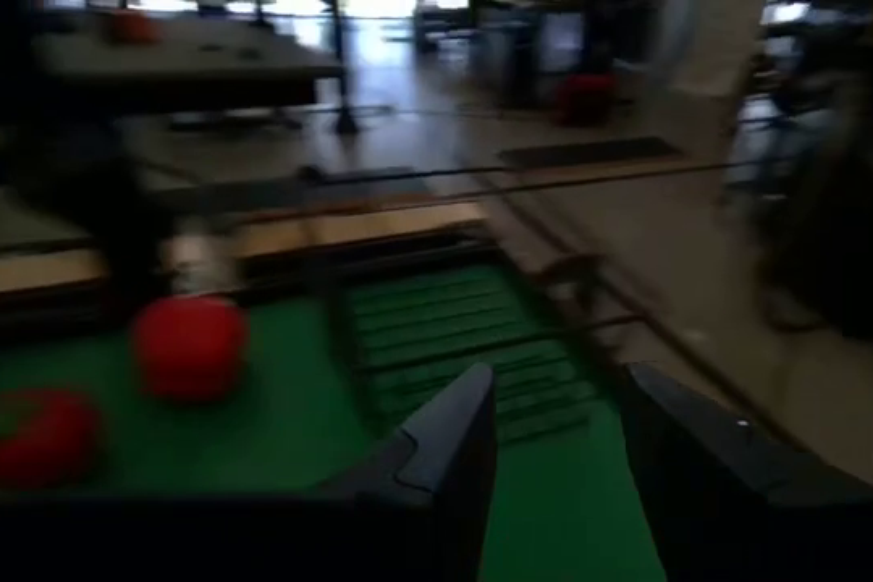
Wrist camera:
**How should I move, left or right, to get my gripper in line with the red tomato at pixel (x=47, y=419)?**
Hmm, left.

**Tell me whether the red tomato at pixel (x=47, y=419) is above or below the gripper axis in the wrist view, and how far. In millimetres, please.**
Looks like 130 mm down.

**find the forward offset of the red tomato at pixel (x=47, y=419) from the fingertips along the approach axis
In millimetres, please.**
Around 177 mm forward.

